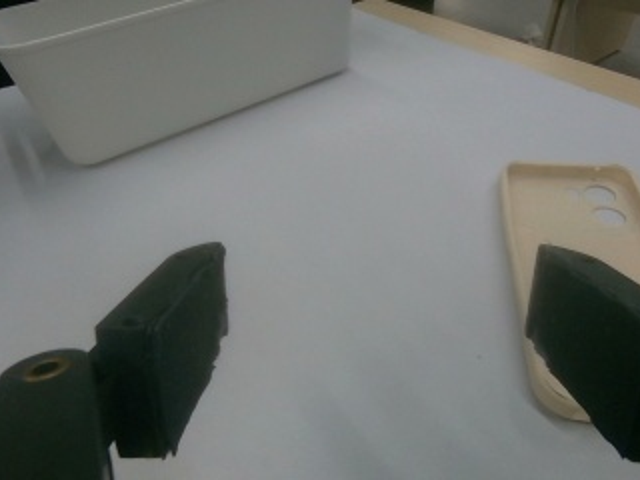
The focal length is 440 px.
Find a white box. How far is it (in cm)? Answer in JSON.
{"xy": [131, 69], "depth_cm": 30.3}
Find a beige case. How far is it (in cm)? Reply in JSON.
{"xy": [577, 207], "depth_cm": 26.2}
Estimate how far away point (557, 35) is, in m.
1.631
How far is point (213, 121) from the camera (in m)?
0.366
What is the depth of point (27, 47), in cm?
26.7
